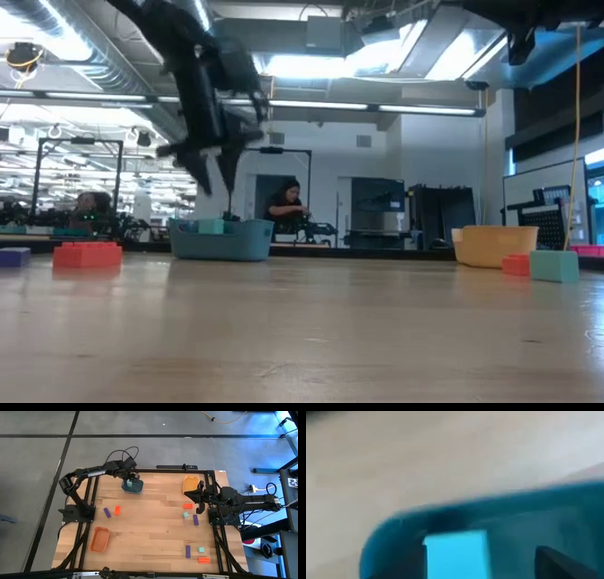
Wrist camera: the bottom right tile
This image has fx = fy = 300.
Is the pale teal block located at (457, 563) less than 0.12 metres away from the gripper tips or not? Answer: Yes.
